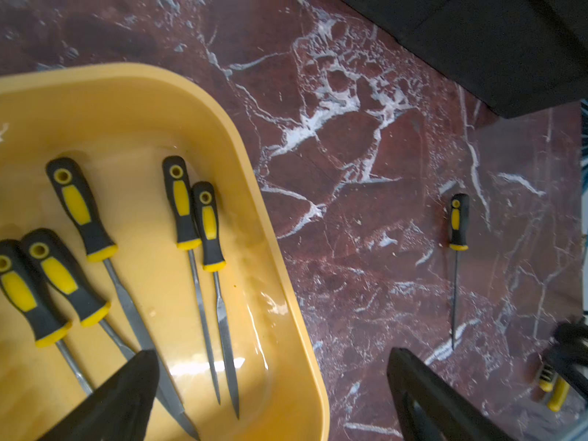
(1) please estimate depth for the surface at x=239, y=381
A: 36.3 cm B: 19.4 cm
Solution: B
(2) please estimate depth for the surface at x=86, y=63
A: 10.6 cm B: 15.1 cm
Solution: B
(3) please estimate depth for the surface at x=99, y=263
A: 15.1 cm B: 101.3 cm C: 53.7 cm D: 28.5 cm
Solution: A
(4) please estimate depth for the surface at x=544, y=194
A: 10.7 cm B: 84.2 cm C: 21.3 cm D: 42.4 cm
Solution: D
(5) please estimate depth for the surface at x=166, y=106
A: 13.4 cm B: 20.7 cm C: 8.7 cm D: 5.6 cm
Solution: A
